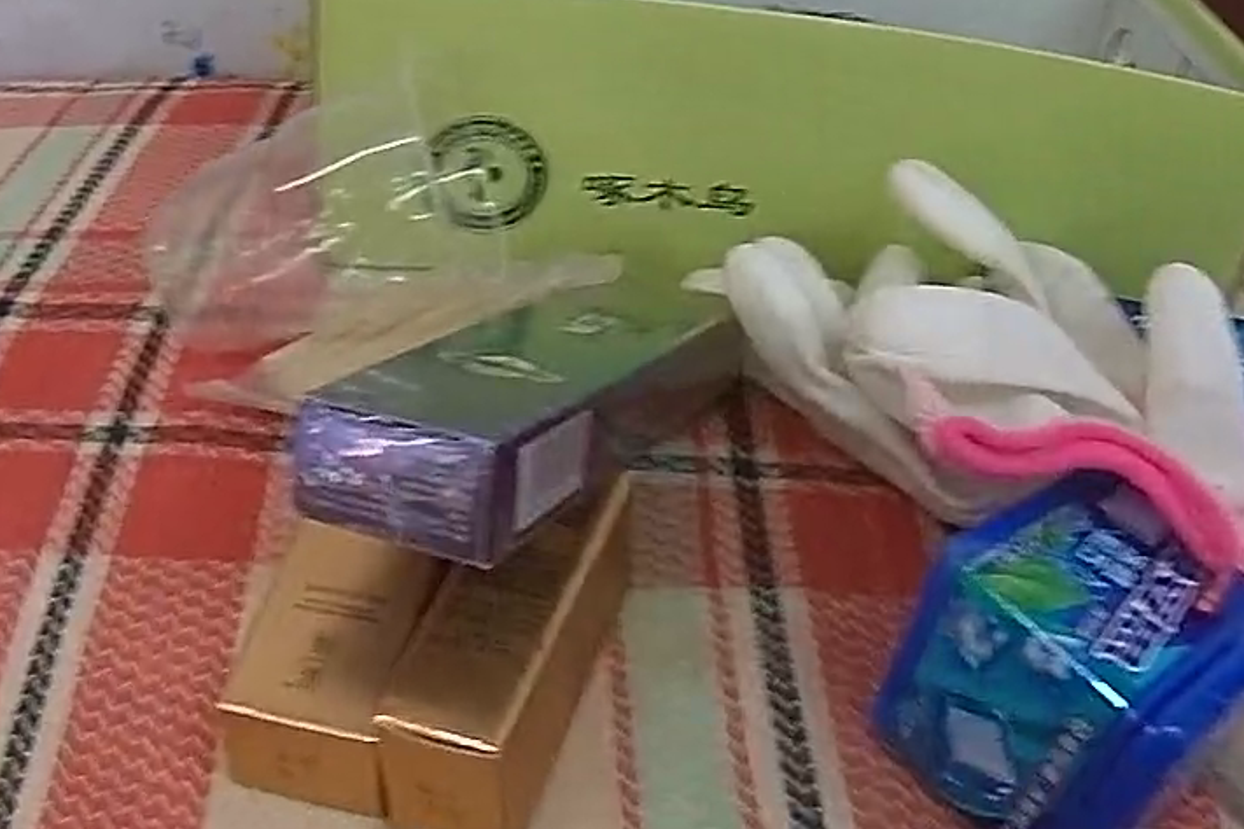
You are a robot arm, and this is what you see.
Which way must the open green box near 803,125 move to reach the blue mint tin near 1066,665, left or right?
Right

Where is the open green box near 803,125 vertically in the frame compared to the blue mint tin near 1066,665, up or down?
Up

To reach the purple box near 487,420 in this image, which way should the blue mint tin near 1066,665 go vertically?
Up

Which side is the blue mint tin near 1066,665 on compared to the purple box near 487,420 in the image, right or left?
Right

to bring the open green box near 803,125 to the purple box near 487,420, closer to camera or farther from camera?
Closer

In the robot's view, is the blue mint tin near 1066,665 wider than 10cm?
No

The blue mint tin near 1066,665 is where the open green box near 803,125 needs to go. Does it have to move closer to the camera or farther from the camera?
Closer

